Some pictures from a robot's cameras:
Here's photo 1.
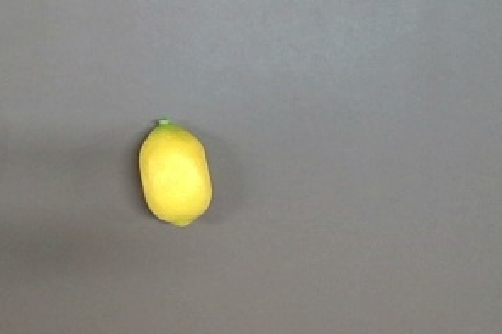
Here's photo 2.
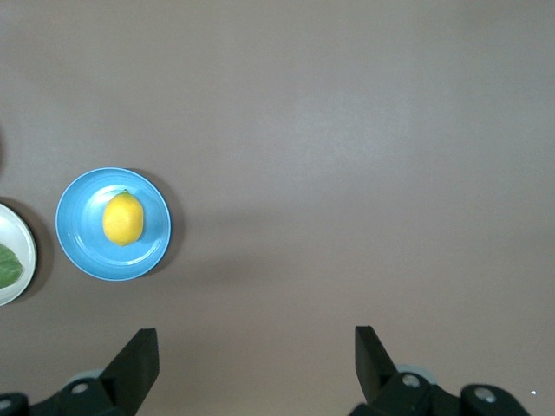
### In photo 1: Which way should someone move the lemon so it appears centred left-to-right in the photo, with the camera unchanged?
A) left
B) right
B) right

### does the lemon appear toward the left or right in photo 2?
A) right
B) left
B) left

